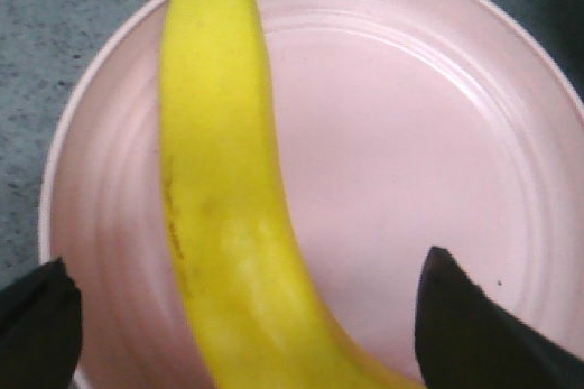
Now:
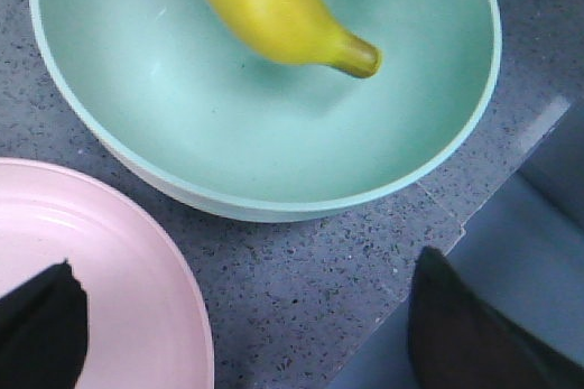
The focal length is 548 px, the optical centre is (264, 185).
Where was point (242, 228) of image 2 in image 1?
out of view
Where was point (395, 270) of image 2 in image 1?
out of view
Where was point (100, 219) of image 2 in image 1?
[528, 104]
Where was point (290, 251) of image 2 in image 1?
out of view
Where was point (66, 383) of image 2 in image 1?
on the gripper
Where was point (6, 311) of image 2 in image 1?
on the gripper
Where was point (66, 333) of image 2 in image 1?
on the gripper
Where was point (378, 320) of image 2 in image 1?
out of view
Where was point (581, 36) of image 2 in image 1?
out of view
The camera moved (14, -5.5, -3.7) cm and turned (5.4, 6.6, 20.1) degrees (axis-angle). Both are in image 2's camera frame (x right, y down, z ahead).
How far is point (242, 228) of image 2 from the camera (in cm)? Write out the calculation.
In image 1: out of view, so can't triangulate
Estimated depth: about 28.4 cm
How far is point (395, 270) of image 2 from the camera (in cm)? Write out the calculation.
In image 1: out of view, so can't triangulate
Estimated depth: about 28.8 cm
